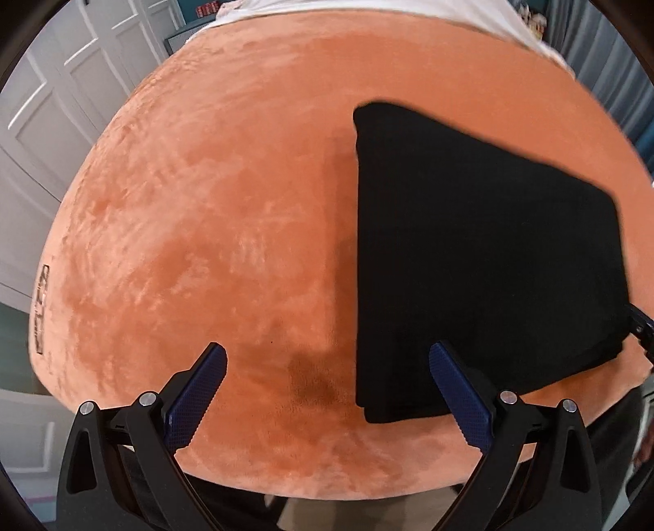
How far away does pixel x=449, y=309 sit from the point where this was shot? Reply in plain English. Close to 15.6 centimeters.
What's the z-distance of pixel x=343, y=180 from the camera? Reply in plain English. Close to 21.3 centimeters.
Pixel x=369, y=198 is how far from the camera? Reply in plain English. About 19.0 centimeters.
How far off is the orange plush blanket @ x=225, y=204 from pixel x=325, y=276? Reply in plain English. Straight line: 11.8 centimeters.
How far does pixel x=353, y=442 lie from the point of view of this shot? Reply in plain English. Estimated at 14.1 centimeters.
